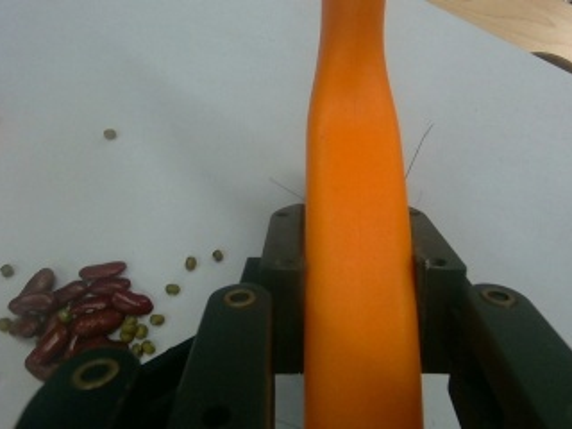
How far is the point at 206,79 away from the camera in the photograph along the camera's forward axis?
0.679 ft

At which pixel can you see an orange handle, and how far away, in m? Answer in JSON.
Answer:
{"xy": [358, 222], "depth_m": 0.086}

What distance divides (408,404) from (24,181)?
18.4 cm

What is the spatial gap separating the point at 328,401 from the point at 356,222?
37 mm

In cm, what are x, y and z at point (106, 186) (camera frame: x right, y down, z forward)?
(-8.0, -1.2, 17.8)

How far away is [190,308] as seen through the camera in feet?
0.51

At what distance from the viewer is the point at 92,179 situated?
0.589 feet

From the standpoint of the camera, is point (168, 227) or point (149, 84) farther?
point (149, 84)

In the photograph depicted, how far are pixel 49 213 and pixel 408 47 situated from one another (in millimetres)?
203

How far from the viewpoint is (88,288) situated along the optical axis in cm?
15.2

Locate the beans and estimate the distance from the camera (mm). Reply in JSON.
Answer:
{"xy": [79, 310], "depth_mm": 148}

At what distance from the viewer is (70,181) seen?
179 mm

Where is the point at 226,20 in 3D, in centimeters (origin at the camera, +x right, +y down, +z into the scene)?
(-3.4, -11.3, 22.8)

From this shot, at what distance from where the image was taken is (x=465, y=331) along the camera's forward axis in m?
0.07

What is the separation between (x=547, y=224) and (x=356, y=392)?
0.15 m

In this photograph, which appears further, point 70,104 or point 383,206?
point 70,104

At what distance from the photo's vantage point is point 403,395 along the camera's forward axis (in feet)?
0.23

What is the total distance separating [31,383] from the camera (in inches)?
5.62

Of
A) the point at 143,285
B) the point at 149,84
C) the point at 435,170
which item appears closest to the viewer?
the point at 143,285
